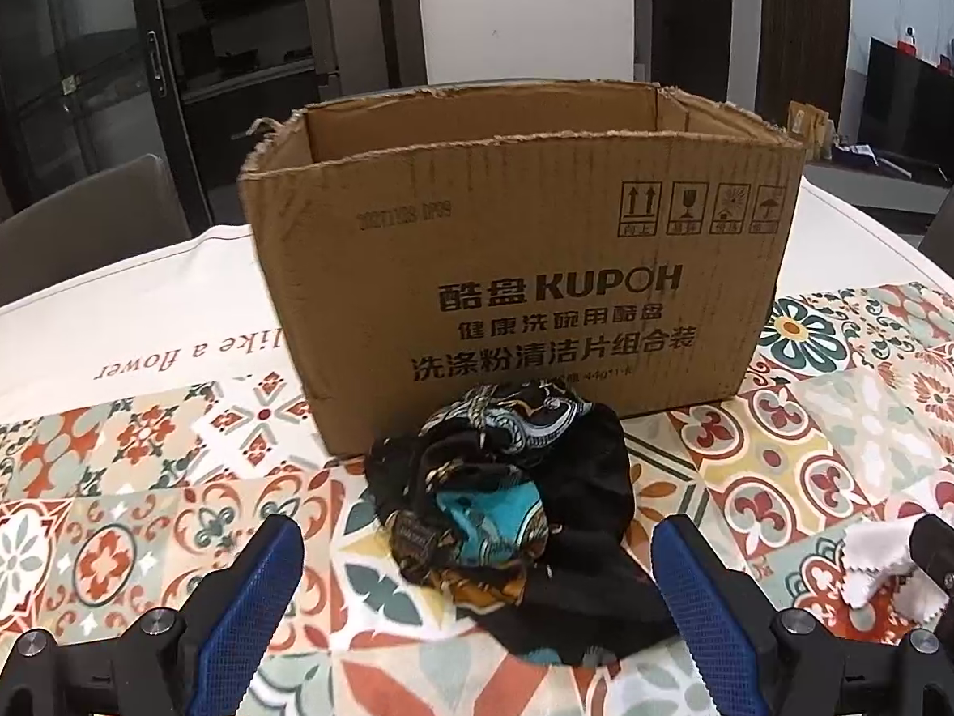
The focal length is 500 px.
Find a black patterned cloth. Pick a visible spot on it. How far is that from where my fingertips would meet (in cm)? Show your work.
Where the fingertips would meet: pixel (475, 516), depth: about 13.1 cm
Black patterned cloth: pixel (507, 506), depth: about 17.6 cm
Forward = object depth - fingertip depth = 17.6 - 13.1 = 4.5 cm
Right of the fingertips: about 1.1 cm
Down from the fingertips: about 0.9 cm
Distance = sqrt(forward^2 + right^2 + down^2) = sqrt(4.5^2 + 1.1^2 + 0.9^2) = 4.7 cm
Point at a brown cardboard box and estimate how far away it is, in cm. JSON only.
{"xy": [593, 236], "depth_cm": 18.0}
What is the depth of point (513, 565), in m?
0.170
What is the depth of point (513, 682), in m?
0.164
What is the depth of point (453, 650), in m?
0.175
